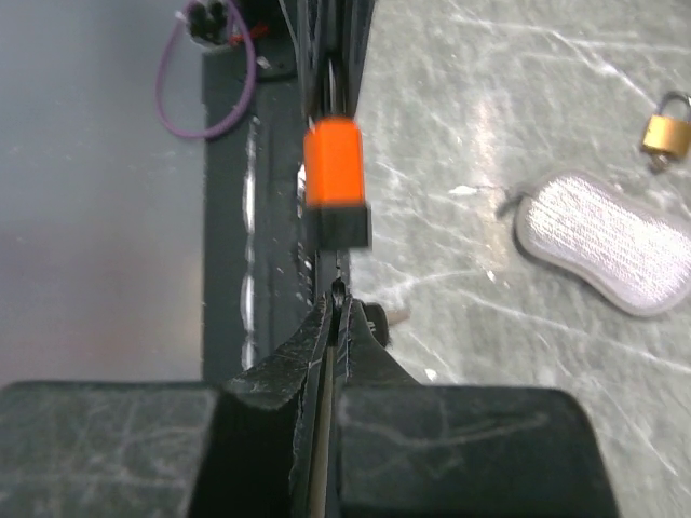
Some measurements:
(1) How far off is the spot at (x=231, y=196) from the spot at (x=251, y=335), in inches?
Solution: ~5.8 in
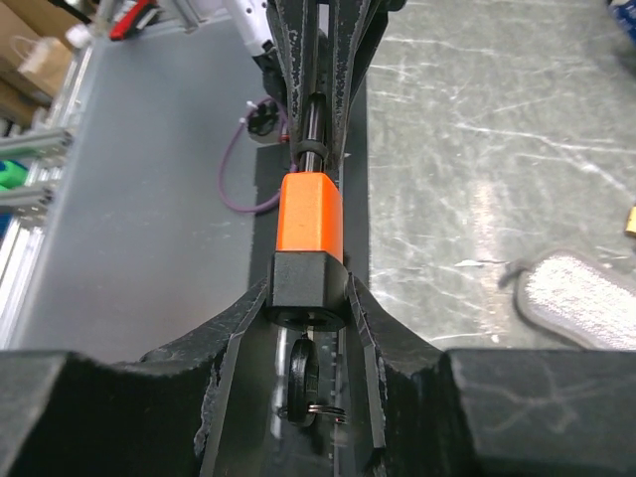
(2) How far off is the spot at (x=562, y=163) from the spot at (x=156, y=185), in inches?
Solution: ~22.5 in
